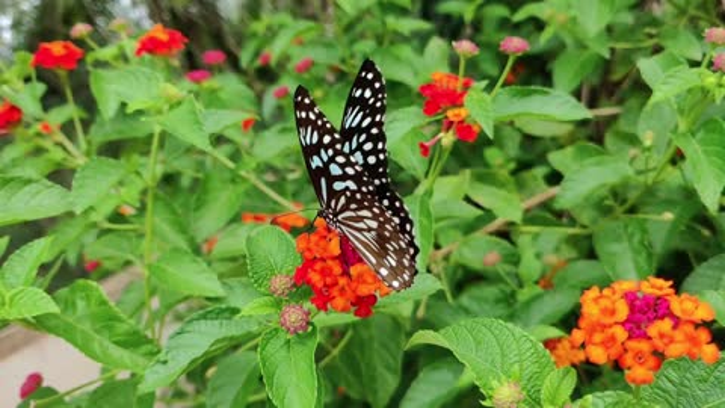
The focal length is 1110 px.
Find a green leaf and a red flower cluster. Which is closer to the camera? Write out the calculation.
Green leaf: pixel (97, 328), depth ≈ 30.4 cm
Red flower cluster: pixel (638, 328), depth ≈ 26.1 cm
Depths: 26.1 < 30.4
Closer: red flower cluster
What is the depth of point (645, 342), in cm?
25.7
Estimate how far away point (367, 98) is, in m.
0.307
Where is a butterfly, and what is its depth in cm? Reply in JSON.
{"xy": [358, 177], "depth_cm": 29.5}
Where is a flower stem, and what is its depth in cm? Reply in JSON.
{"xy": [150, 222], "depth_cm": 35.8}
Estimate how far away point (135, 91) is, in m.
0.352
